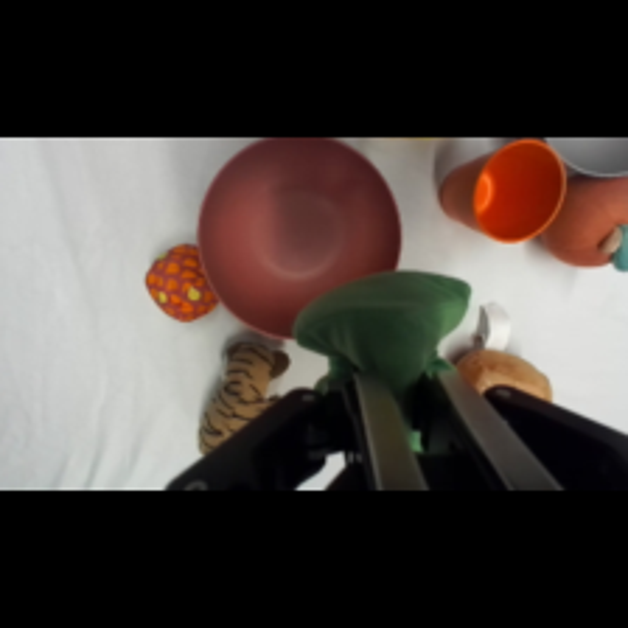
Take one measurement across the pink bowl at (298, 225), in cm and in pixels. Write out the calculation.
True size ≈ 16.7 cm
Edges: (211, 279), (375, 171)
Size in the image = √((375 - 211)² + (279 - 171)²) = 196 px
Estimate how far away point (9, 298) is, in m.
0.335
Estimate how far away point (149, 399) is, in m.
0.387
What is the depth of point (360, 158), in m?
0.272
